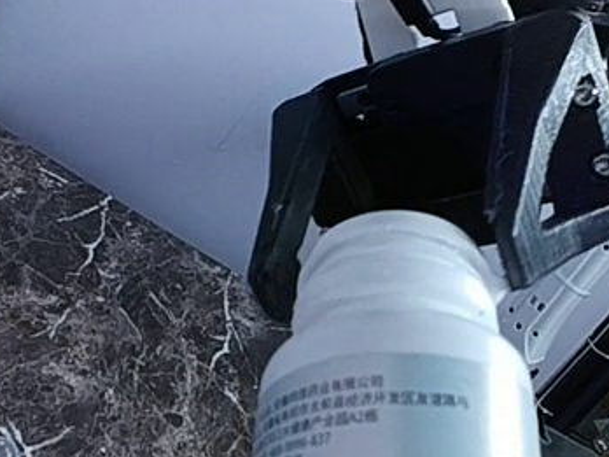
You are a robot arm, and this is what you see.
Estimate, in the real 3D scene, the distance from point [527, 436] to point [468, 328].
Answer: 1.9 centimeters
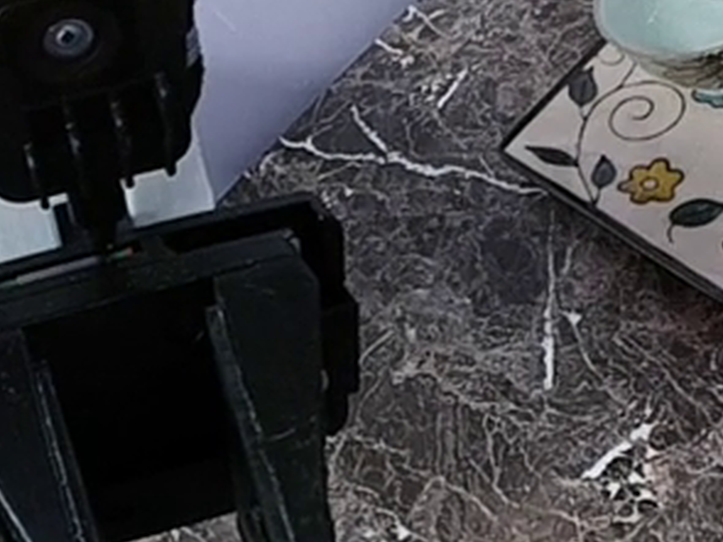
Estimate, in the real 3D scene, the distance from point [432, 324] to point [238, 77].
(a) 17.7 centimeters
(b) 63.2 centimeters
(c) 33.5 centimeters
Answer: c
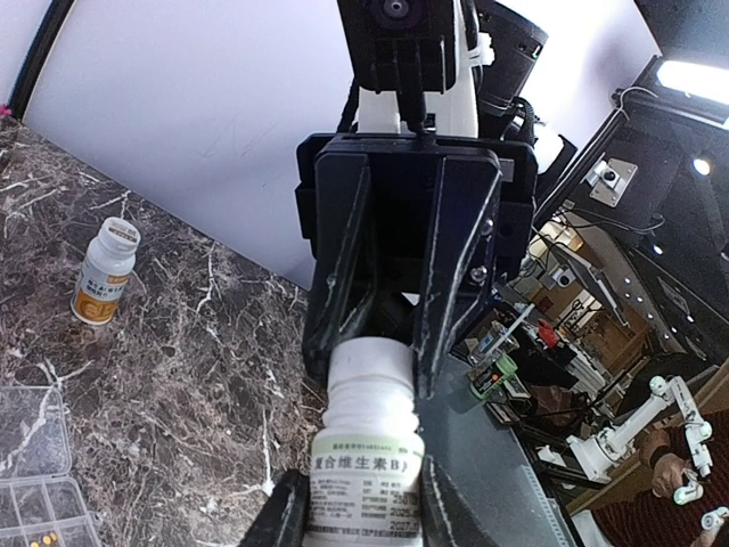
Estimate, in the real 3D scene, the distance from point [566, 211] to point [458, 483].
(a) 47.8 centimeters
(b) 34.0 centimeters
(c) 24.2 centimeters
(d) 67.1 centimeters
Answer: d
